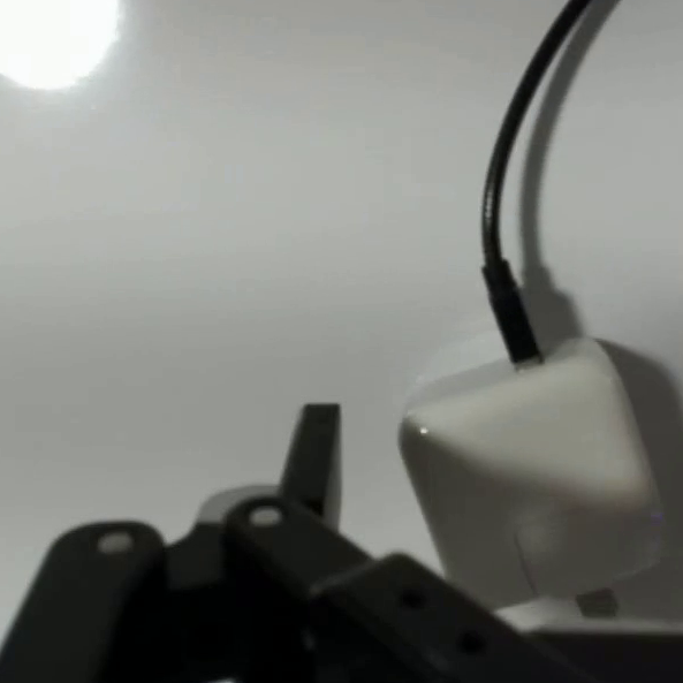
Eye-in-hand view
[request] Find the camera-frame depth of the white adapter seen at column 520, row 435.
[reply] ~16.5 centimetres
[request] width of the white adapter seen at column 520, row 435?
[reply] ~4.6 centimetres
